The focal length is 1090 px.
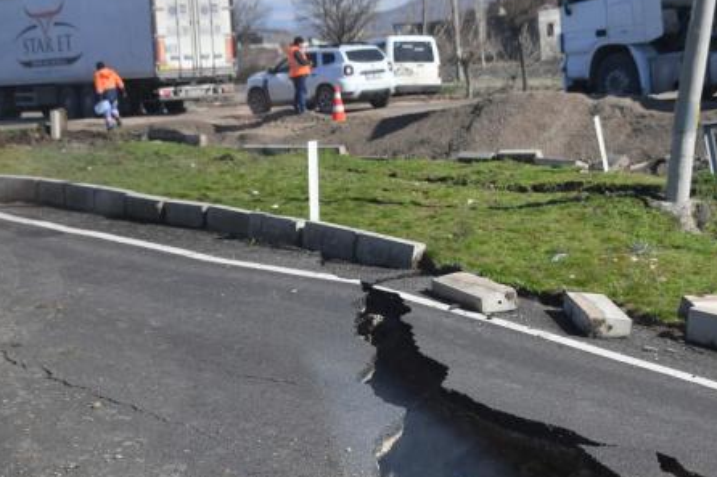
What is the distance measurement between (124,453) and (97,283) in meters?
4.23

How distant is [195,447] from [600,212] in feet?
23.5

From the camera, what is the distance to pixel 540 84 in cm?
3840

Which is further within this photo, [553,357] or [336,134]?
[336,134]

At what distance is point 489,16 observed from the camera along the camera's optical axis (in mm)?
60028

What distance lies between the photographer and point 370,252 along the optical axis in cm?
1042

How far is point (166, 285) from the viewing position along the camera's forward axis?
9658 millimetres

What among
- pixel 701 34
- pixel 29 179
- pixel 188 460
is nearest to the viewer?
pixel 188 460

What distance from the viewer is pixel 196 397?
6594 millimetres

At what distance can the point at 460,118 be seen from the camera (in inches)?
829

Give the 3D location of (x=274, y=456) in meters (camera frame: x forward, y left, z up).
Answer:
(5.63, 0.44, -1.13)

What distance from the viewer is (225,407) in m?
6.41

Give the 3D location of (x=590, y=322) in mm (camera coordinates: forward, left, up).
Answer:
(8076, -1749, -629)

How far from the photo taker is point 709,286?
924cm

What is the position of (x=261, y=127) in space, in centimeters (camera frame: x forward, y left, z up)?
(2546, 224, 256)

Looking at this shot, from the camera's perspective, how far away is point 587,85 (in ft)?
81.9

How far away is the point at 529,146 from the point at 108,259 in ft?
33.6

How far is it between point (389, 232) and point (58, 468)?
6.07 m

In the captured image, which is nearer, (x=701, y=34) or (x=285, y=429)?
(x=285, y=429)

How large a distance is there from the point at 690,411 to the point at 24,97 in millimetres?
27774

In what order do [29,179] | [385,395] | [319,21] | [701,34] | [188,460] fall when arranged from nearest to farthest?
[188,460] < [385,395] < [701,34] < [29,179] < [319,21]

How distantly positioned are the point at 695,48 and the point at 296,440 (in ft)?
23.9
